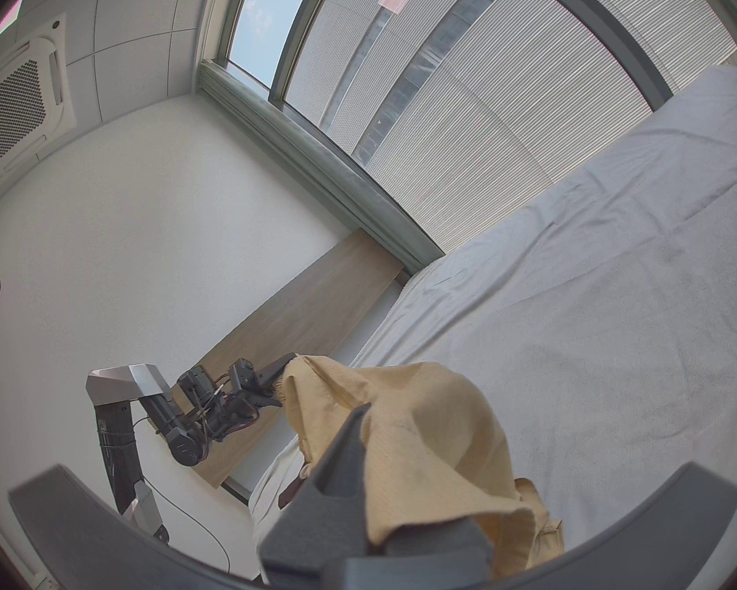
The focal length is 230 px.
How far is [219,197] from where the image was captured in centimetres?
113.7

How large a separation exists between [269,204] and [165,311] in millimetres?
841

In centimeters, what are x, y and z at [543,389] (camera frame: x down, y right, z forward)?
(13.0, 23.7, 25.0)

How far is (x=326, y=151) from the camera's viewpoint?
120.7cm

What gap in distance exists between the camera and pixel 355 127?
1172 mm

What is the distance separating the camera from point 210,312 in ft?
3.026

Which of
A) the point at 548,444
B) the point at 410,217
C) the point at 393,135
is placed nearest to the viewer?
the point at 548,444

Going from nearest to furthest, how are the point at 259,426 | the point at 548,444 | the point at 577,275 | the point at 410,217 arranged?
the point at 548,444 → the point at 577,275 → the point at 259,426 → the point at 410,217

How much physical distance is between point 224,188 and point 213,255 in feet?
1.568

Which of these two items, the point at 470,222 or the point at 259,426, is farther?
the point at 470,222

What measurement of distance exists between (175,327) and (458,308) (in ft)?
3.705

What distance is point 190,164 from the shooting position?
1.107 meters

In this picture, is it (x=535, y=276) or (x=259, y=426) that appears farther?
(x=259, y=426)

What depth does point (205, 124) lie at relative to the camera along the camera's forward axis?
49.16 inches

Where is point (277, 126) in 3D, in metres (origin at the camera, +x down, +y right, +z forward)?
(-1.066, -0.590, 1.192)

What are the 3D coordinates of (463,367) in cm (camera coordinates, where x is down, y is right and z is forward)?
(14.6, 19.2, 43.1)

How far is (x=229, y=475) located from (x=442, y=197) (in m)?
1.658

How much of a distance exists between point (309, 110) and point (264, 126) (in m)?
0.321

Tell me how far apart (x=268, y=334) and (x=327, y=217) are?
2.856 feet

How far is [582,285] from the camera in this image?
0.994 feet

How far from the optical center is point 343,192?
1.288 metres

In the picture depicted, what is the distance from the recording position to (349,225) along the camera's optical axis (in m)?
1.482

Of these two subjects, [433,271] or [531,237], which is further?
[433,271]
